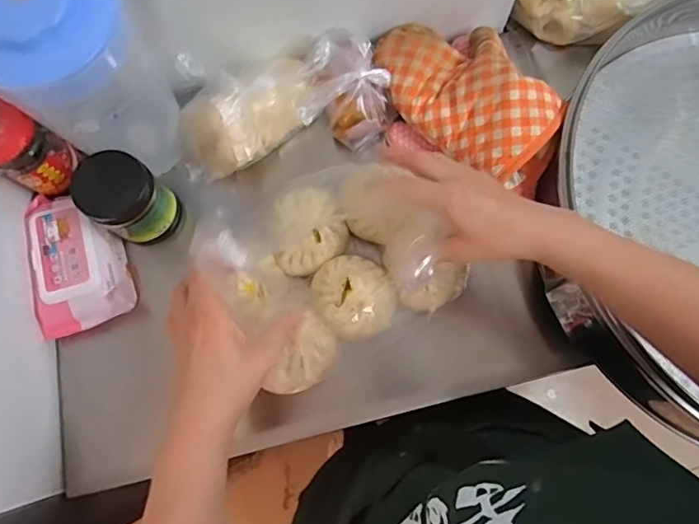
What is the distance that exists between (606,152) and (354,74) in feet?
1.022

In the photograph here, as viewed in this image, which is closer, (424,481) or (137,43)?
(424,481)

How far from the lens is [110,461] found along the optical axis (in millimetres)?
563

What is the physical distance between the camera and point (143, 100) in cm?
56.5

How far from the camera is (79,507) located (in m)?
0.537

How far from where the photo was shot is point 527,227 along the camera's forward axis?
0.405 metres

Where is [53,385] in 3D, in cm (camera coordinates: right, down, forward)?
(-29.5, 12.1, 55.7)

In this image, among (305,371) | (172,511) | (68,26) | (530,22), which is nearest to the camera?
(172,511)

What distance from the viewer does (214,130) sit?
541 mm

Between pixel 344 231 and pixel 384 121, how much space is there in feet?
0.441

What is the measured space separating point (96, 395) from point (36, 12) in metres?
0.370

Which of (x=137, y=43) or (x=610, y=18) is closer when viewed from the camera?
(x=137, y=43)

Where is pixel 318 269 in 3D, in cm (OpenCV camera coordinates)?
(-3.1, 0.5, 55.1)

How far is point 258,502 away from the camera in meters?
1.269

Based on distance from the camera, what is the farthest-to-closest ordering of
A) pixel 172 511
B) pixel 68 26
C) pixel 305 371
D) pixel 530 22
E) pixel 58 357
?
pixel 530 22
pixel 58 357
pixel 305 371
pixel 68 26
pixel 172 511

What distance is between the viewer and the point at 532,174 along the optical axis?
0.539 metres

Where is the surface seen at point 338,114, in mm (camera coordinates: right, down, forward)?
(-11, -168, 578)

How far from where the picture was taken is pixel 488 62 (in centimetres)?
53.8

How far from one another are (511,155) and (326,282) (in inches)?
8.79

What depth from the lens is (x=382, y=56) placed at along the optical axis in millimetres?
578

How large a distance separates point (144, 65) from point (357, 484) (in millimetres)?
476

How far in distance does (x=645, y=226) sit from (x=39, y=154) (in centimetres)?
63.8

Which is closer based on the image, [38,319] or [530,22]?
[38,319]
